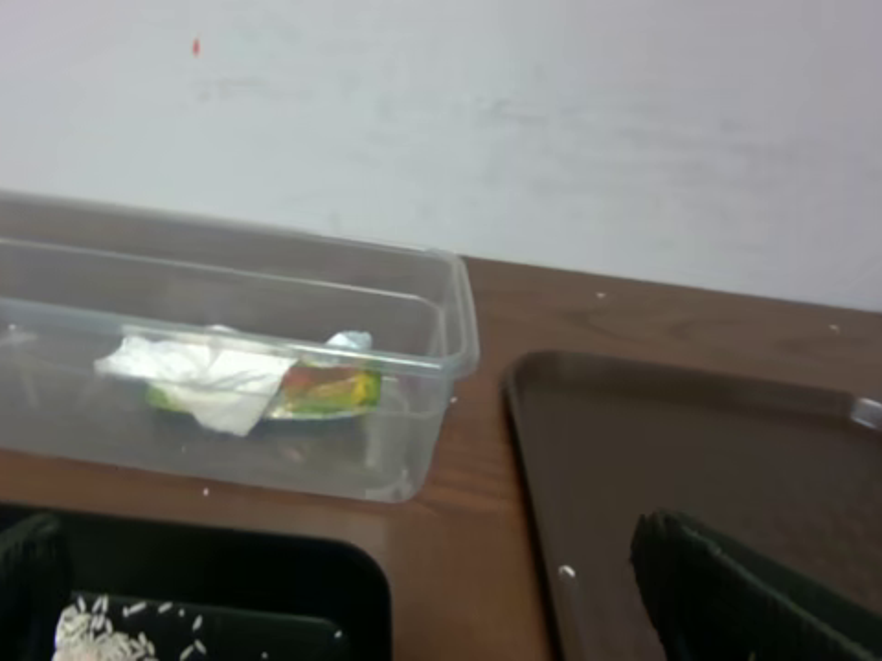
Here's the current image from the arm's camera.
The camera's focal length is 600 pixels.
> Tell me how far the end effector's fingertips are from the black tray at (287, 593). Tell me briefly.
Distance is 7.1 inches.
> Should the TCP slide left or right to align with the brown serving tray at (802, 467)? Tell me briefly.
Right, that's it.
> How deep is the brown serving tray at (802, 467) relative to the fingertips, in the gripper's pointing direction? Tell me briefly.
The brown serving tray at (802, 467) is 9.1 inches ahead.
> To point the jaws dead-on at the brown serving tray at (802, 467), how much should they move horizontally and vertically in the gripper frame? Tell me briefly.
Move 11.3 inches right and 6.8 inches down.
